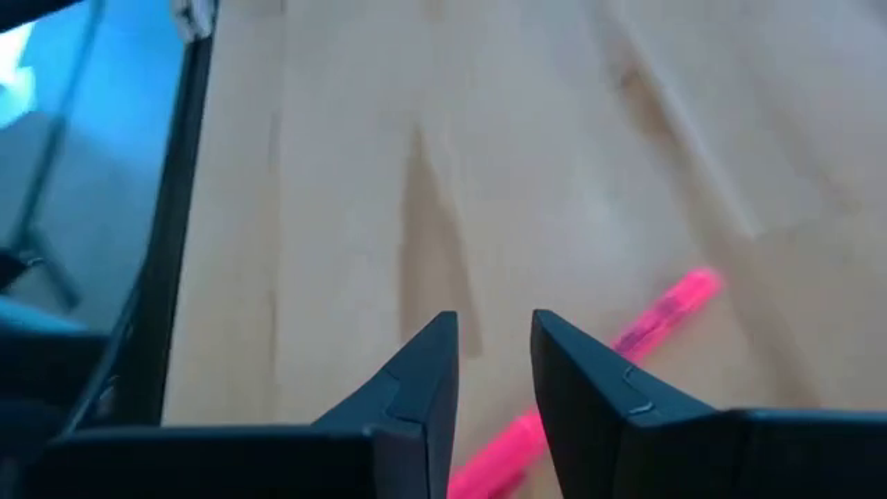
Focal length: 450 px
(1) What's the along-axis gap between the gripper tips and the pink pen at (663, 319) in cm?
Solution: 3.1 centimeters along the approach axis.
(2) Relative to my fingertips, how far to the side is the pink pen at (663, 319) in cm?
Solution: 5.8 centimeters right, approximately.
